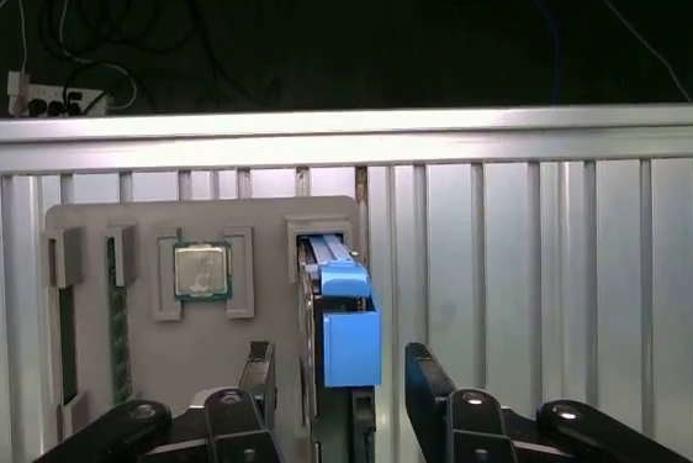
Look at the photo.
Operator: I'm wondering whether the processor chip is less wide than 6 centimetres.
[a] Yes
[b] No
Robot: [a]
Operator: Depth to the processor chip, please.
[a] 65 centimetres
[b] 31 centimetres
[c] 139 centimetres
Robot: [b]
